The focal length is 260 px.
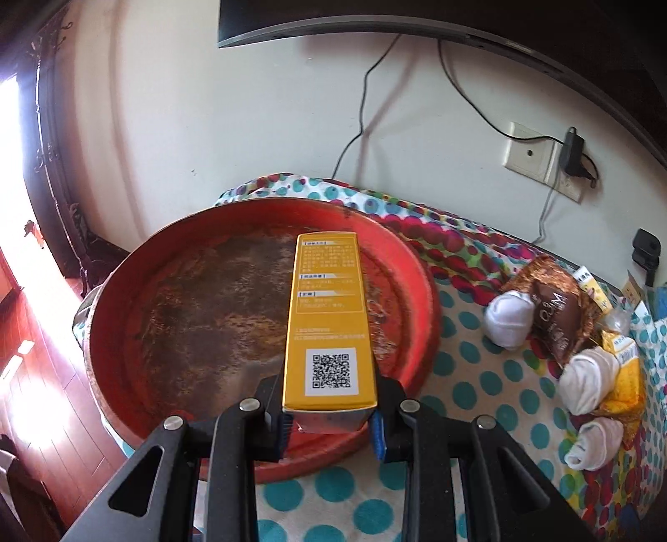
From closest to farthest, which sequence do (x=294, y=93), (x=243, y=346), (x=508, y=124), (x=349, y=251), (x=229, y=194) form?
(x=349, y=251)
(x=243, y=346)
(x=508, y=124)
(x=294, y=93)
(x=229, y=194)

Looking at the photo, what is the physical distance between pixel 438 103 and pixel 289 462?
0.482m

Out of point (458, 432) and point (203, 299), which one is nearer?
point (458, 432)

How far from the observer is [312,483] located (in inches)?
4.83

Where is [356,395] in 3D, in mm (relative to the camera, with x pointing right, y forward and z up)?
(9, 78, -35)

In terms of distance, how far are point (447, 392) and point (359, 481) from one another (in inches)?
3.75

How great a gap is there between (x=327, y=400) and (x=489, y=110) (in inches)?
18.07

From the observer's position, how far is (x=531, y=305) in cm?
17.0

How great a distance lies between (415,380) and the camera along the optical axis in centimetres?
14.0

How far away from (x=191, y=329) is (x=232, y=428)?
6.71 inches

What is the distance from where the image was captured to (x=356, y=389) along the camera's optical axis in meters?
0.079

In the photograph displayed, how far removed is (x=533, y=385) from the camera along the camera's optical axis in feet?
0.545

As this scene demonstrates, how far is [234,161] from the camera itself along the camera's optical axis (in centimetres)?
53.8

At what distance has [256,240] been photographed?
0.313 metres

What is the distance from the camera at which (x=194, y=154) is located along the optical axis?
1.855 ft

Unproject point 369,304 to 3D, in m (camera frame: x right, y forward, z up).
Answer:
(0.038, 0.239, -0.016)

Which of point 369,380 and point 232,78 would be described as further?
point 232,78

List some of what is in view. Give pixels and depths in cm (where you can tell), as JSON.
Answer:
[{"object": "yellow snack packet", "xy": [625, 375]}, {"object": "polka-dot cloth", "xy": [471, 367], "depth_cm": 18.7}, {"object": "rolled white sock", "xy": [510, 319], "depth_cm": 17.6}, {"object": "brown snack bag", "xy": [554, 316]}, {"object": "red tray", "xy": [124, 333], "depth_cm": 18.9}, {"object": "yellow box", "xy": [329, 325], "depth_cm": 9.6}]
